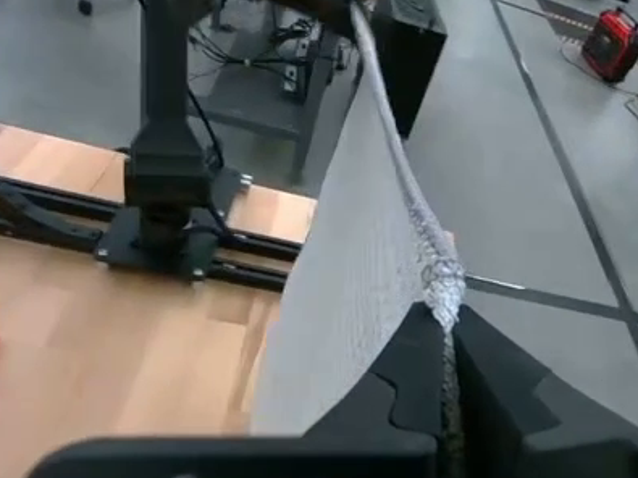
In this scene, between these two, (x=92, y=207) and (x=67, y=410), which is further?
(x=92, y=207)

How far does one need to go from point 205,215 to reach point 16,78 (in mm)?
1999

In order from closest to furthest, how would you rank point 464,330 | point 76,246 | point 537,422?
point 537,422 < point 464,330 < point 76,246

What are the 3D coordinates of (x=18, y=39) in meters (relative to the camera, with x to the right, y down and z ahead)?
(-1.280, -0.860, 2.495)

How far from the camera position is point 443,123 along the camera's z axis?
9.396 ft

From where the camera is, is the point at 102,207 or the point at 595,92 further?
the point at 595,92

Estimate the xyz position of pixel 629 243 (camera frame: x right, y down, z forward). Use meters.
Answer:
(1.548, 0.018, 2.447)

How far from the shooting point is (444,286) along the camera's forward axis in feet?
0.343

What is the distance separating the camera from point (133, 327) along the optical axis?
0.602 metres

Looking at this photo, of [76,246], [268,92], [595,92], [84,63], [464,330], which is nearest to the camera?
[464,330]

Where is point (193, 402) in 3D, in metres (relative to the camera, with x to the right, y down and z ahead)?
(-0.125, 0.166, 0.552)

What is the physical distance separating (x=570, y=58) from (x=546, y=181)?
203.0cm

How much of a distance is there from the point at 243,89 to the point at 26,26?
3.788ft

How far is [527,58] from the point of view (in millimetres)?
3871

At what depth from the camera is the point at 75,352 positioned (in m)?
0.568

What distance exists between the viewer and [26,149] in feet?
2.492

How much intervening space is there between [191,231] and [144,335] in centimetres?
14.0

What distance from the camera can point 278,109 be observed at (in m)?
2.068

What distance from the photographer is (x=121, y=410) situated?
21.02 inches

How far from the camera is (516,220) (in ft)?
7.811

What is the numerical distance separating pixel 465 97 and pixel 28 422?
10.059ft

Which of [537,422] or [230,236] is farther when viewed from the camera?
[230,236]

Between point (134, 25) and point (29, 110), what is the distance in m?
0.885
